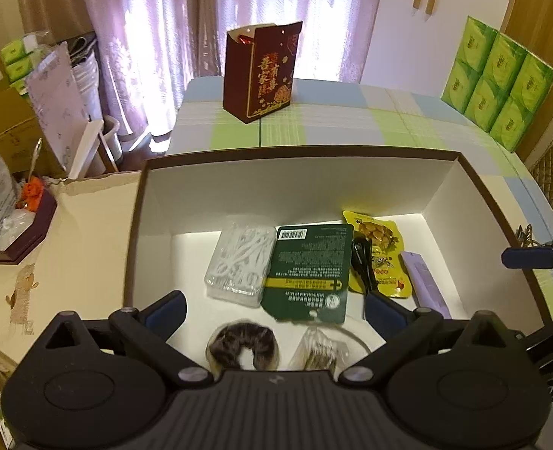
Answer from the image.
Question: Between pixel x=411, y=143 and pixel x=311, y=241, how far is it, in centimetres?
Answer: Around 32.1 centimetres.

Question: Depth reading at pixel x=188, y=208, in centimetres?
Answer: Depth: 28.0 centimetres.

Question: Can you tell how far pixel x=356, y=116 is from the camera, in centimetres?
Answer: Roughly 49.9 centimetres from the viewpoint.

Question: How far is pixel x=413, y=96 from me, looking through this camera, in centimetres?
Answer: I'd estimate 59.7 centimetres.

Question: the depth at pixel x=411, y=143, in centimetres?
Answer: Depth: 46.9 centimetres.

